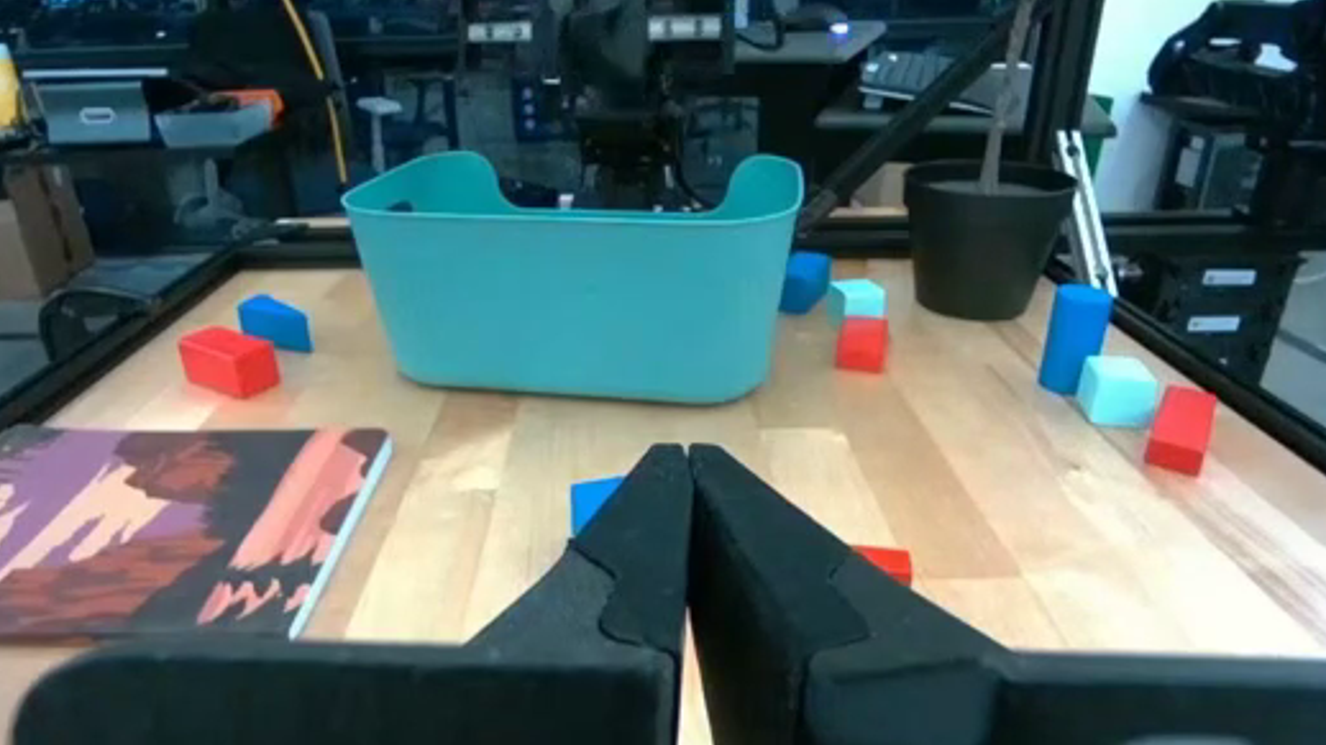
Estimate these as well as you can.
**Quick check: width of the red block located at (229, 359)? Tell me briefly.**
About 4.6 cm.

**From where this photo was taken, how far away is the dark blue block located at (1081, 308)? Tell me briefly.**
Roughly 49.8 cm.

**At what distance from the camera does the red block located at (229, 359) appear? Tell me briefly.**
Approximately 53.0 cm.

